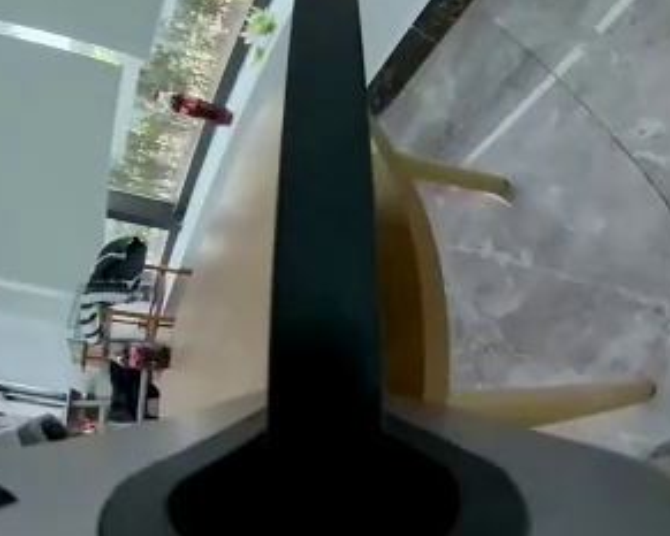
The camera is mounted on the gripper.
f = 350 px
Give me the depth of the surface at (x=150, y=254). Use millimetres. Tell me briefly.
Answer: Approximately 1974 mm.
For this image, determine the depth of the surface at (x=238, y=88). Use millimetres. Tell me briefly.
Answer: Close to 1041 mm.
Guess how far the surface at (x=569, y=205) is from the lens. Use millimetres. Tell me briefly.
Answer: That's 520 mm.
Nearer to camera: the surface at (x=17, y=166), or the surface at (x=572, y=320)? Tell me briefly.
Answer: The surface at (x=572, y=320), by the look of it.
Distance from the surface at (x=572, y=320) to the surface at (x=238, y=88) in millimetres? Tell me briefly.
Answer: Straight line: 1121 mm.
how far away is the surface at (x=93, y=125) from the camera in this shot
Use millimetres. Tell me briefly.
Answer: It's about 1044 mm away.
